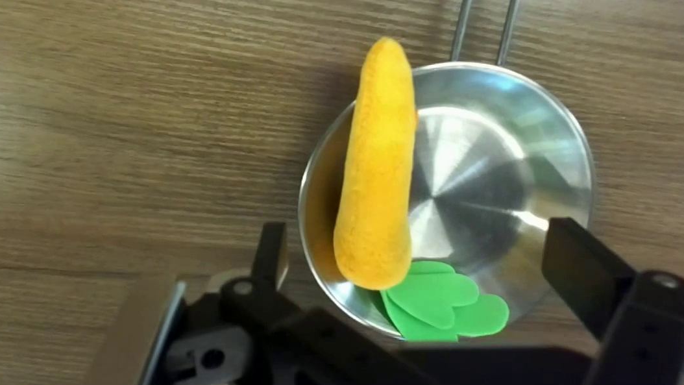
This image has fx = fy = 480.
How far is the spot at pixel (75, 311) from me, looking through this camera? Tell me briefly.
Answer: The z-distance from the camera to the spot at pixel (75, 311) is 10.5 inches.
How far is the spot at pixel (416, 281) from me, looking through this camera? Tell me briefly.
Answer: The z-distance from the camera to the spot at pixel (416, 281) is 9.2 inches.
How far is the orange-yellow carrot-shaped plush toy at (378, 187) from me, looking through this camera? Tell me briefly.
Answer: The z-distance from the camera to the orange-yellow carrot-shaped plush toy at (378, 187) is 7.6 inches.
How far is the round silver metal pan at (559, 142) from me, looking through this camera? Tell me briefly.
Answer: The z-distance from the camera to the round silver metal pan at (559, 142) is 8.5 inches.
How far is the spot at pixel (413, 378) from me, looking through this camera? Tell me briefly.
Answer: The z-distance from the camera to the spot at pixel (413, 378) is 3.1 inches.
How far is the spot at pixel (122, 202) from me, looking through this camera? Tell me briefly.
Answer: The z-distance from the camera to the spot at pixel (122, 202) is 9.8 inches.
